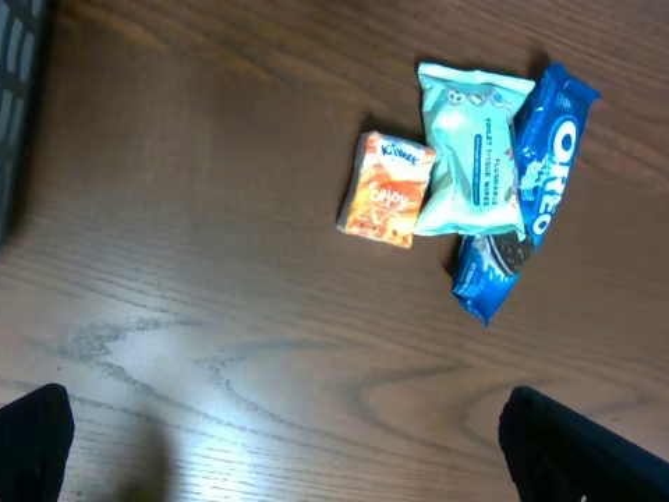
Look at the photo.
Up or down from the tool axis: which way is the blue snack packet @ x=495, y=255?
Move down.
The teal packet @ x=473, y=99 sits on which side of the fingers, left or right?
I'm going with right.
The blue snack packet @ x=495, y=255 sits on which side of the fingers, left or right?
I'm going with right.
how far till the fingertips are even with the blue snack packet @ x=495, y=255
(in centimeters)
22.8 cm in the pointing direction.
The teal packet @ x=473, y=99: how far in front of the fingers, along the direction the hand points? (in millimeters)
254 mm along the approach axis.
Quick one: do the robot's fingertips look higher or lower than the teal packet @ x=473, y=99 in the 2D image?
The robot's fingertips are lower in the 2D image.
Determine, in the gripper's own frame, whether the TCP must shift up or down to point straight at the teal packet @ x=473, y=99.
Go up.
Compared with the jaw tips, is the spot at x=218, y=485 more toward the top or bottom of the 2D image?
The spot at x=218, y=485 is nearer the bottom of the 2D image than the jaw tips.
